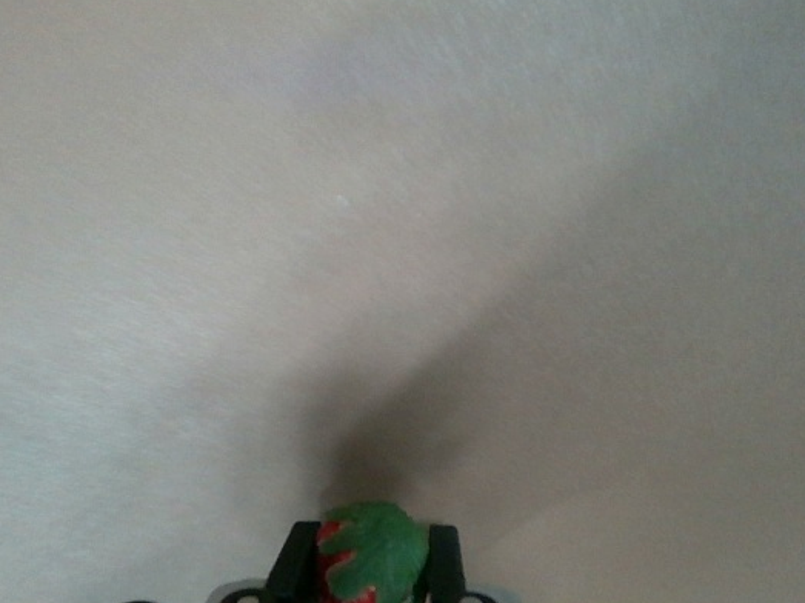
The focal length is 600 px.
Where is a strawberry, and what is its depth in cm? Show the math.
Pixel: (373, 576)
Endpoints: (319, 569), (425, 569)
Apparent size = 425 − 319 = 106 px
Actual size ≈ 2.4 cm
Depth = focal length × actual size / apparent size = 600 × 2.4 / 106 = 13.6 cm
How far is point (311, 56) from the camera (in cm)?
13.6
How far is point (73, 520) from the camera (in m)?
0.160
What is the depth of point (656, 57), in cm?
13.8
